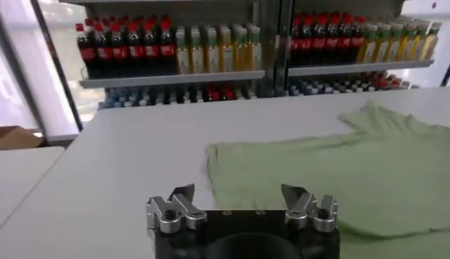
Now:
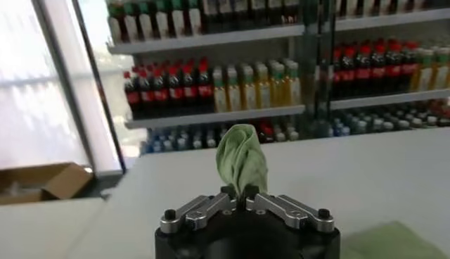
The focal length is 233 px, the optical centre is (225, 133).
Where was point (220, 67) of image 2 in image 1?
[183, 26]
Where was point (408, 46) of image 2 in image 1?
[359, 20]
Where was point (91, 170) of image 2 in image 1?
[41, 135]
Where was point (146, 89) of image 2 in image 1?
[103, 45]
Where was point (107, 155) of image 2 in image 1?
[60, 118]
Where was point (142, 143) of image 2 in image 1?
[100, 104]
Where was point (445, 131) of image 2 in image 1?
[375, 95]
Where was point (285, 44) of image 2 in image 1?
[250, 9]
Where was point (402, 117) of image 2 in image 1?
[349, 86]
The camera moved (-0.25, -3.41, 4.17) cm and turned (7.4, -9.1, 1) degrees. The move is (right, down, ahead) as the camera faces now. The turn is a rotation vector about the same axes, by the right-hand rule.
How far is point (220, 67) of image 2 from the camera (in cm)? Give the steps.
Same point in image 1: (183, 26)
Lens distortion: small
Without the rotation = (183, 26) rotated by (-7.4, 9.1, -1) degrees = (220, 62)
Parallax in y = 62 - 67 = -5 px, too small to triangulate
Estimated depth ~ 121.9 cm
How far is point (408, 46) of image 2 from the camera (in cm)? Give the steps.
Same point in image 1: (359, 20)
Lens distortion: small
Without the rotation = (359, 20) rotated by (-7.4, 9.1, -1) degrees = (402, 42)
Parallax in x = 402 - 408 = -6 px, too small to triangulate
Estimated depth ~ 108.0 cm
